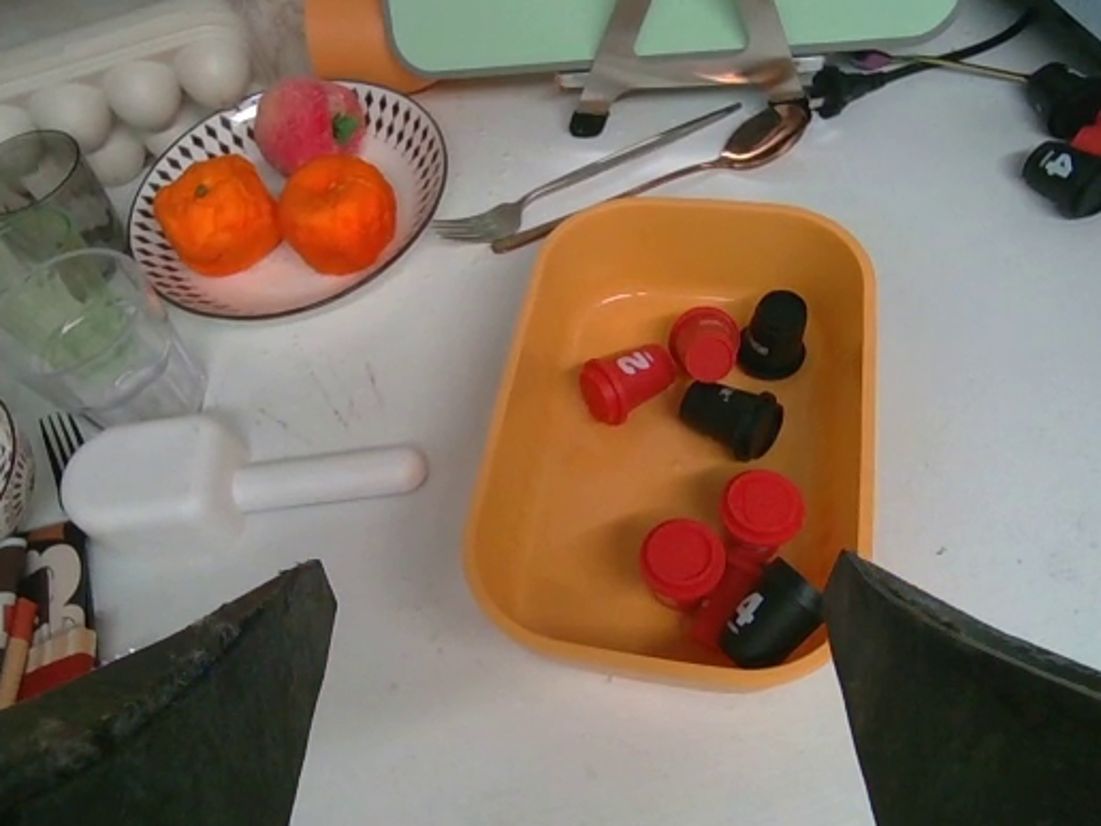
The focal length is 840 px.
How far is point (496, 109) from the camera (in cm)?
57.9
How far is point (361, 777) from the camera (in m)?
0.374
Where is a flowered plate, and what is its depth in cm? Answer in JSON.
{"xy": [404, 144], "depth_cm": 55.3}
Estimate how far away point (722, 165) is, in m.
0.522
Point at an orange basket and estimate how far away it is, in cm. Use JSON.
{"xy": [570, 494], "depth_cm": 42.4}
